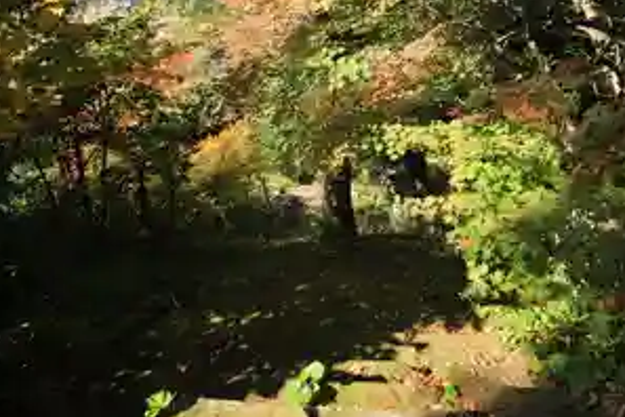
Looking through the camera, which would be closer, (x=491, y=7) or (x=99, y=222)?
(x=491, y=7)

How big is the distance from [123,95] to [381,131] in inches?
93.8

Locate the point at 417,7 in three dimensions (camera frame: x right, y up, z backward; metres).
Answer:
(0.83, 1.58, -5.78)

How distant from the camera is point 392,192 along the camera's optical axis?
9683mm

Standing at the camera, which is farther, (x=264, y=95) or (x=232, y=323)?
(x=264, y=95)

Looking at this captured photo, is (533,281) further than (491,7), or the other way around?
(491,7)

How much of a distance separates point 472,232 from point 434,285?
5.16 feet

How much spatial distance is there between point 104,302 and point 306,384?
2.13m

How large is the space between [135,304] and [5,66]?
2121 millimetres

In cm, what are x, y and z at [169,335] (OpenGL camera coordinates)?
(-90, -78, -485)

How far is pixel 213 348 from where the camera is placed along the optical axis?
4756mm

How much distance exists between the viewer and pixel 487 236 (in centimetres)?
476

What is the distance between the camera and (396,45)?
19.2 ft

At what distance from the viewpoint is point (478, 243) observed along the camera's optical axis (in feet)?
16.0

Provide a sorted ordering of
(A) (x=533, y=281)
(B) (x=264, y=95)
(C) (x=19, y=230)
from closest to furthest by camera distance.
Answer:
(C) (x=19, y=230) < (A) (x=533, y=281) < (B) (x=264, y=95)

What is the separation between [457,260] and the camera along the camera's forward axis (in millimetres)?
6961

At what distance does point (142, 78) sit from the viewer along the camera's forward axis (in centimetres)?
666

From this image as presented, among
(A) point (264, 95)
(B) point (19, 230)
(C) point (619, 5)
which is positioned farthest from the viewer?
(A) point (264, 95)

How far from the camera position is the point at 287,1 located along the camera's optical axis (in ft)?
21.2

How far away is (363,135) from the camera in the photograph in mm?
6022

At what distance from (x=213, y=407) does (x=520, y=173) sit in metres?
2.44

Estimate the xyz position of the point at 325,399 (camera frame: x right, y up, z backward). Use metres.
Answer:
(0.06, -0.92, -3.87)

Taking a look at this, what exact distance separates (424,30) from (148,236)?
3.33 m
